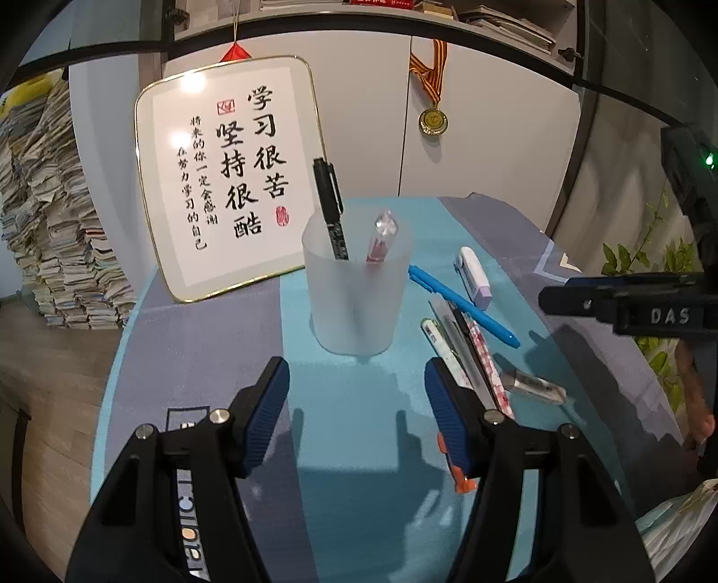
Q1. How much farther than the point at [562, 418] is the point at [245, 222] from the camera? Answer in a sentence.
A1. Relative to the camera, the point at [245, 222] is deeper than the point at [562, 418] by 82 mm.

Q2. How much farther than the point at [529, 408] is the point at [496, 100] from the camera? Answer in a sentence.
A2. Relative to the camera, the point at [496, 100] is deeper than the point at [529, 408] by 292 mm.

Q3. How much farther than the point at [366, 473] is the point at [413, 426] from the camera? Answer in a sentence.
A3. Relative to the camera, the point at [413, 426] is deeper than the point at [366, 473] by 25 mm.

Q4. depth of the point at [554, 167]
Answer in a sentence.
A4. The distance between the lens and the point at [554, 167] is 598 mm.

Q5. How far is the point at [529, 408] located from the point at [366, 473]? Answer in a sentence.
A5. In the real scene, the point at [529, 408] and the point at [366, 473] are separated by 135 mm, point to point.

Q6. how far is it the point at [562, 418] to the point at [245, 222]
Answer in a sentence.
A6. The Euclidean distance from the point at [562, 418] to the point at [245, 222] measures 336 mm.

